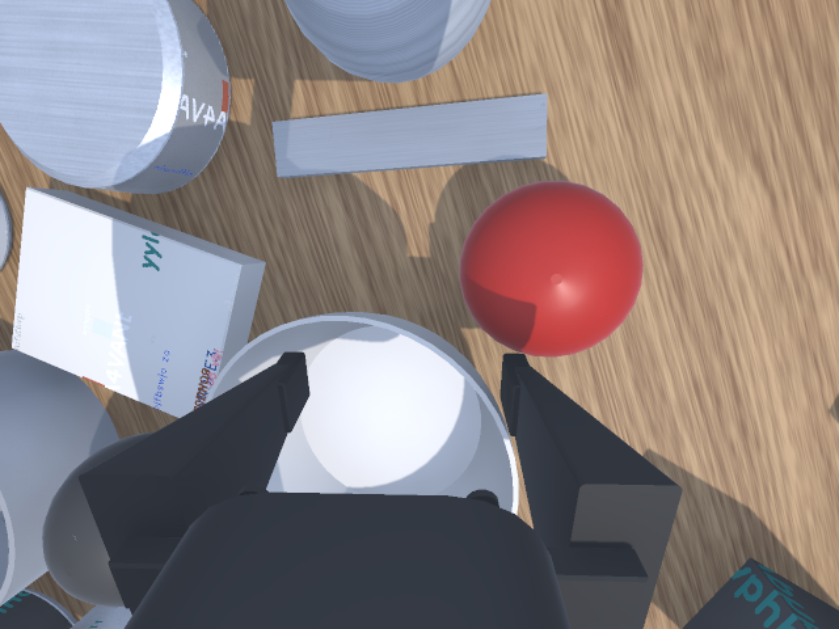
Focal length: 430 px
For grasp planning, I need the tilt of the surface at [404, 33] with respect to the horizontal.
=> 64°.
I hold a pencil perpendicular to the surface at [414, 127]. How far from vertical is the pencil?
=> 0°.
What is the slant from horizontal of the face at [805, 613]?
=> 90°.
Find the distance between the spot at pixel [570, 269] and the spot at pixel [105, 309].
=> 19.1 cm.
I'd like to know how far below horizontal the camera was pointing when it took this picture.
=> 75°.
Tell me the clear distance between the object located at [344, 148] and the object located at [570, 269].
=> 1.8 cm.
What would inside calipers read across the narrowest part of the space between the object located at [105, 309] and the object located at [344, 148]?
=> 3.7 cm.
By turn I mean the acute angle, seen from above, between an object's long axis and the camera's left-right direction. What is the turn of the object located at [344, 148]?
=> 2°.
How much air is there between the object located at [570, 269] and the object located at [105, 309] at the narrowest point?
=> 8.8 cm.
